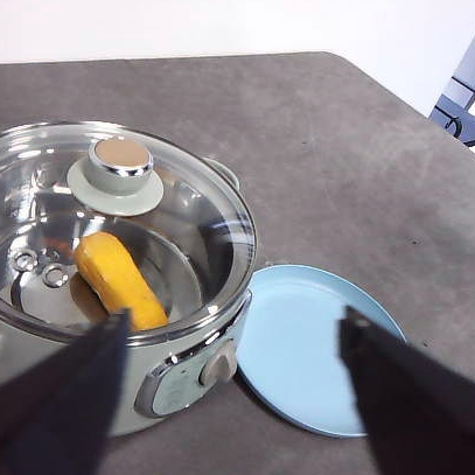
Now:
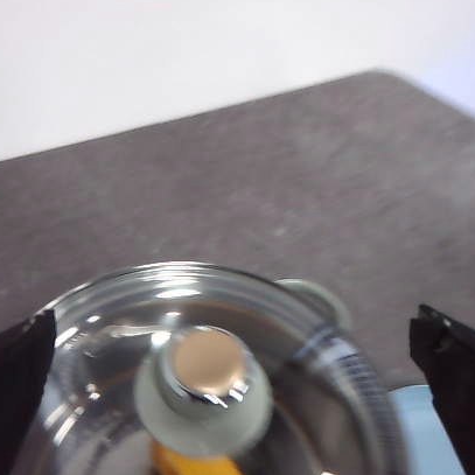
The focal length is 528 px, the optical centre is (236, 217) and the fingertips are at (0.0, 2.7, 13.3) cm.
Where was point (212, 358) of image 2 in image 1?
[125, 153]
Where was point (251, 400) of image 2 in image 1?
[146, 187]
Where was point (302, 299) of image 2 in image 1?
[208, 166]
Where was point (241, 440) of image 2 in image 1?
[136, 208]
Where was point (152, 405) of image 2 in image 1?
[78, 182]
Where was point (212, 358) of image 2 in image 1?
[125, 153]
